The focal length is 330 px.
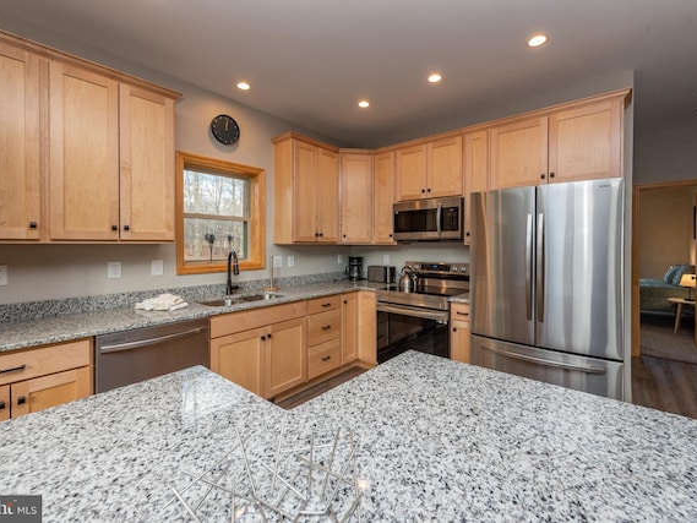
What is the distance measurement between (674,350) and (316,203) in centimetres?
477

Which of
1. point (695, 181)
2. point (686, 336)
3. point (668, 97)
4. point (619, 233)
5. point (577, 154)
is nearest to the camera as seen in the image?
point (619, 233)

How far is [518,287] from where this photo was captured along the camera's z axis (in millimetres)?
2427

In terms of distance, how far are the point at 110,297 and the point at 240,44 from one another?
1981 mm

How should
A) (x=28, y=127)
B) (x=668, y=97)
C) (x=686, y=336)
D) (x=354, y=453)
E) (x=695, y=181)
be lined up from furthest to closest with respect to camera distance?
1. (x=686, y=336)
2. (x=695, y=181)
3. (x=668, y=97)
4. (x=28, y=127)
5. (x=354, y=453)

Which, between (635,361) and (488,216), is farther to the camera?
(635,361)

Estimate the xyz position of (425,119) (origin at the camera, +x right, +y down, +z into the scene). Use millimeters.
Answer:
(843, -1551, 3618)

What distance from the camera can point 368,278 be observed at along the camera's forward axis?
4199 mm

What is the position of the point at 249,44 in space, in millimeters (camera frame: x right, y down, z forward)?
(-677, -1480, 2263)

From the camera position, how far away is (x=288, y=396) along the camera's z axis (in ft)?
9.65

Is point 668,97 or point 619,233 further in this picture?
point 668,97

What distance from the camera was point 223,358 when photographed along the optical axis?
2.40 meters

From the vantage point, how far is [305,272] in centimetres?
385

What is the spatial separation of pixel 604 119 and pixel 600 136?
0.12 metres

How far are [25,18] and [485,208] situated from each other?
329cm

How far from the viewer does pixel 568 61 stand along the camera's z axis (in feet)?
8.10

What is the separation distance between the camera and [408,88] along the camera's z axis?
2.90 m

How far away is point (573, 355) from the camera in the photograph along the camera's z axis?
7.38 feet

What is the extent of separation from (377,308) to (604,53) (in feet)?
8.77

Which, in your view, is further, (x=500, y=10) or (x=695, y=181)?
(x=695, y=181)

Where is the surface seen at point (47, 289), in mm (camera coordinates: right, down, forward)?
(-1920, 180, 2115)

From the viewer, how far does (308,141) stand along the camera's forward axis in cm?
342

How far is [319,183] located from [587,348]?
2735mm
